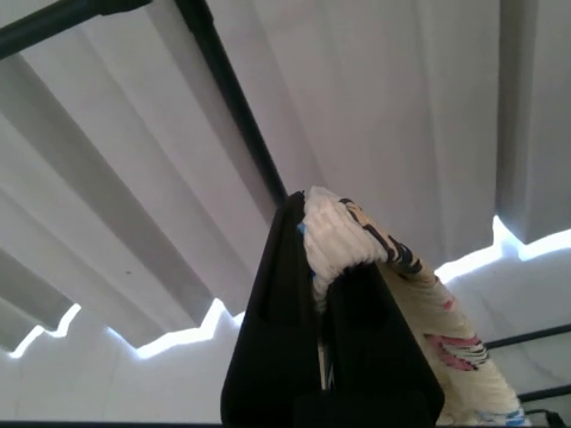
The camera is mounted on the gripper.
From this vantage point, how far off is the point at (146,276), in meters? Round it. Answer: 1.11
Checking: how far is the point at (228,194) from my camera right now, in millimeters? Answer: 964
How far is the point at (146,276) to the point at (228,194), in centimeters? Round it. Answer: 37
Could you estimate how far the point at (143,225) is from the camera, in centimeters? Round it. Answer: 101
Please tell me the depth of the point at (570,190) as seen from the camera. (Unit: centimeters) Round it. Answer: 103
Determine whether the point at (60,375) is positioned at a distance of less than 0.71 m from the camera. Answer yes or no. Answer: no
